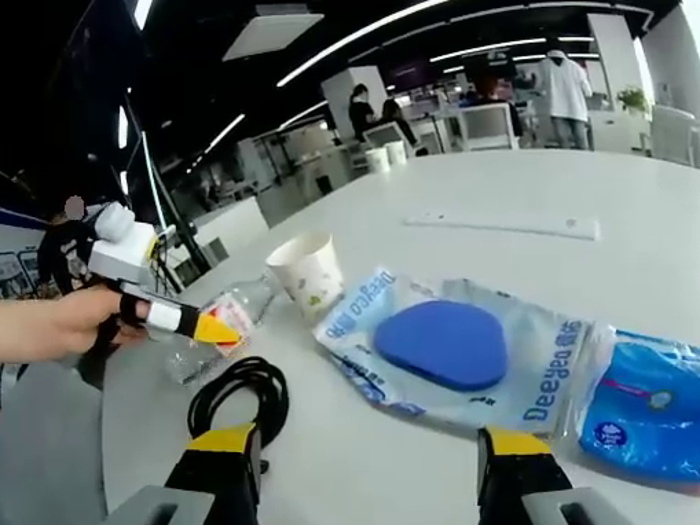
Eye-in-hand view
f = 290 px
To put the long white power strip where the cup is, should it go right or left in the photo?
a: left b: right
a
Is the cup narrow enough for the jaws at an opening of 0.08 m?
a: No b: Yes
b
